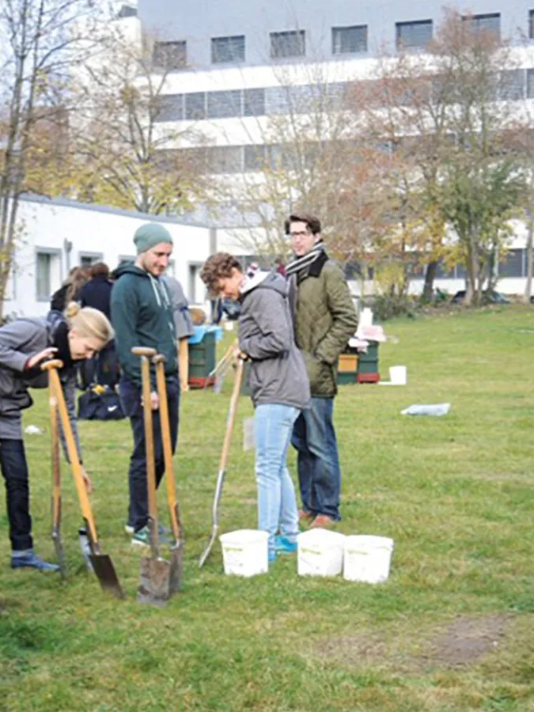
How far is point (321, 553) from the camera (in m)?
6.590
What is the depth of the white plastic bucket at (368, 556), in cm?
650.0
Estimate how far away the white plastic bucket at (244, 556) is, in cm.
663.3
